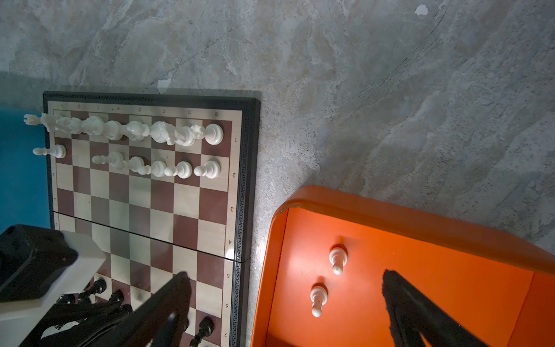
Lining the jaws up with the white pawn at (x=209, y=170) requires a translation of 0.066 m to the left and 0.009 m up.
The separation between the fingertips and the board at (x=166, y=225) measures 0.171 m.
To bring the tool in line with the orange tray at (x=484, y=273), nudge it right.
In the gripper's forward direction, the gap from the tips to the white pawn at (x=209, y=170) measures 0.096 m.
